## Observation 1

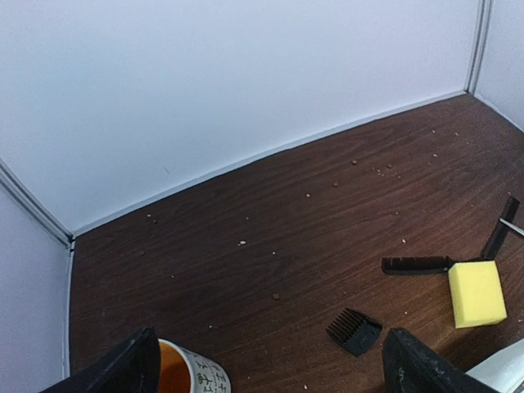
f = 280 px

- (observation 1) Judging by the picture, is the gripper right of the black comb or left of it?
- left
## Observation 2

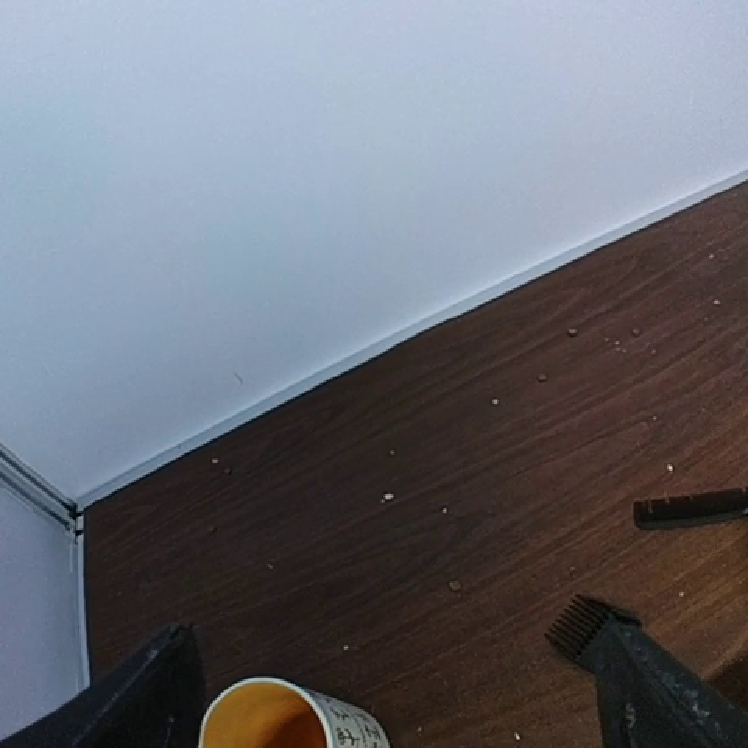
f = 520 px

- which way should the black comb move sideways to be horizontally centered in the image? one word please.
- left
